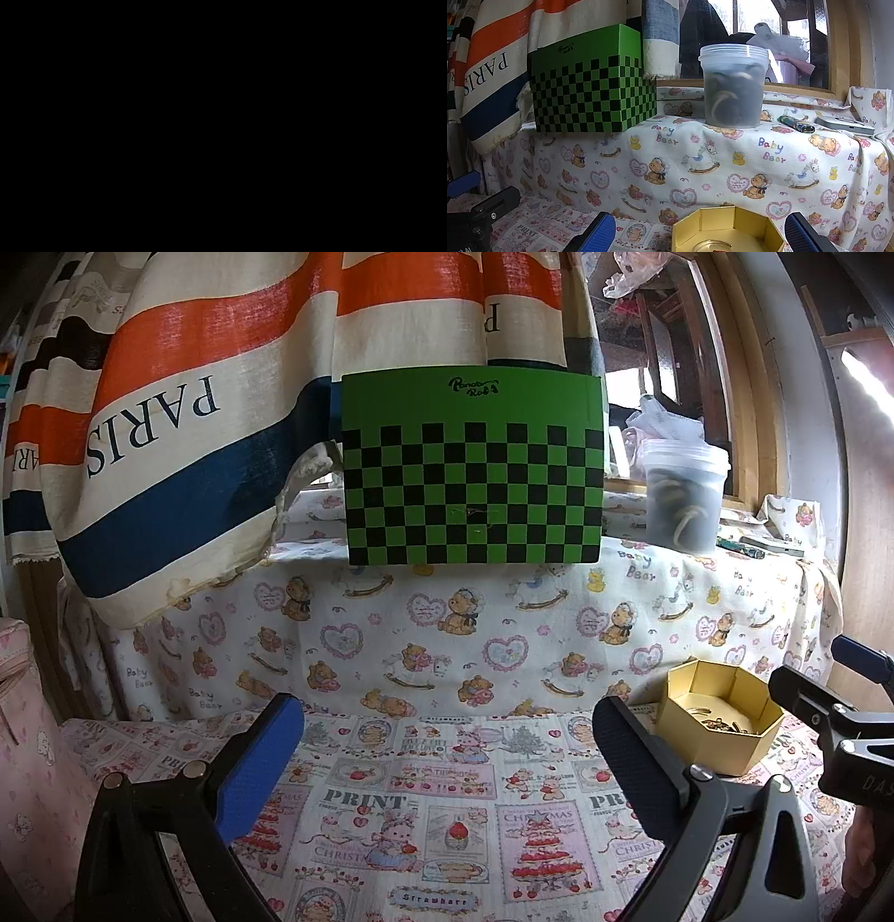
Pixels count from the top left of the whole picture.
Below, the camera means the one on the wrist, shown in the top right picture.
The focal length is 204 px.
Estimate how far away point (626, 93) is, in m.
0.23
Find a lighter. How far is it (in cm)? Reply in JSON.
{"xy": [795, 125], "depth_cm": 25.2}
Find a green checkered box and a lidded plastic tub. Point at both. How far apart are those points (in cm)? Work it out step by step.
Green checkered box: at (591, 96), depth ≈ 21.7 cm
Lidded plastic tub: at (734, 87), depth ≈ 23.3 cm
Gap across the image ≈ 17.4 cm
Depth gap = 23.3 - 21.7 = 1.6 cm
Straight-line distance = sqrt(gap across the image^2 + depth gap^2) = sqrt(17.4^2 + 1.6^2) = 17.5 cm
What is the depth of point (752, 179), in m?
0.25
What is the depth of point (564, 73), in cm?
20.9
